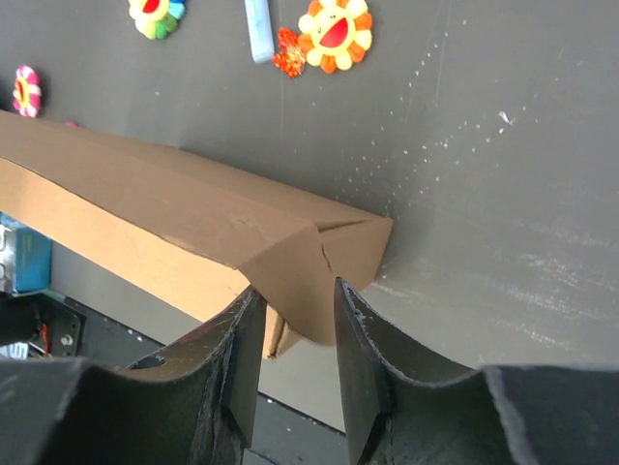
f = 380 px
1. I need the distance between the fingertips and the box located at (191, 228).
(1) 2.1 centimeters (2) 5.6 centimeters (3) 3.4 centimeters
2
